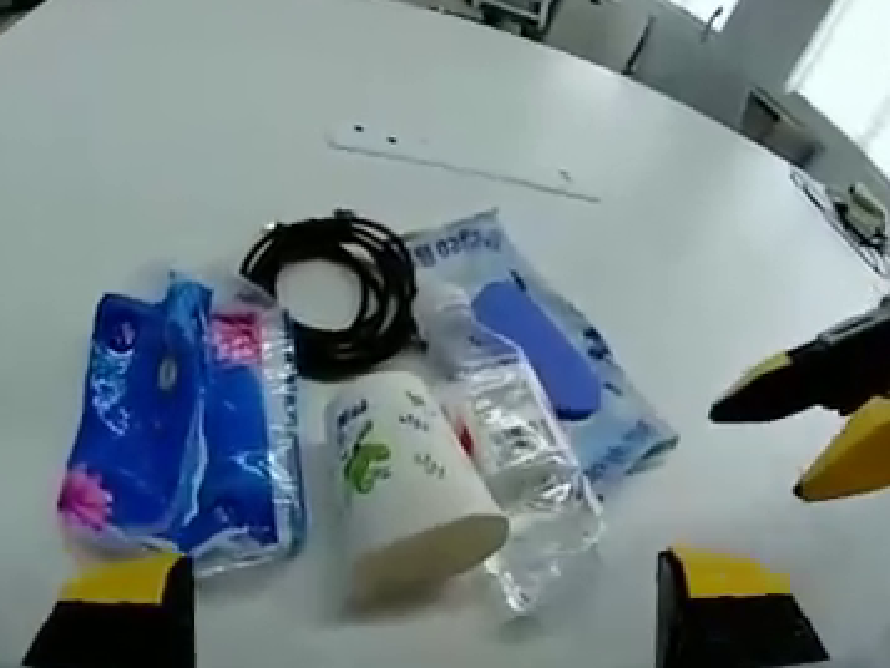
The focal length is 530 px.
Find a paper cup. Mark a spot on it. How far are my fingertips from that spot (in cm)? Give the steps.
Where the fingertips would meet: at (416, 532), depth ~ 12.4 cm
Paper cup: at (420, 514), depth ~ 17.8 cm
Forward = object depth - fingertip depth = 17.8 - 12.4 = 5.4 cm
Right of the fingertips ~ 0.0 cm
Down from the fingertips ~ 1.5 cm
Straight-line distance = sqrt(forward**2 + right**2 + down**2) = sqrt(5.4**2 + 0.0**2 + 1.5**2) = 5.6 cm
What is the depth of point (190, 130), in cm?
39.2
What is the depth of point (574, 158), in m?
0.597
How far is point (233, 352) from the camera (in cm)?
25.1
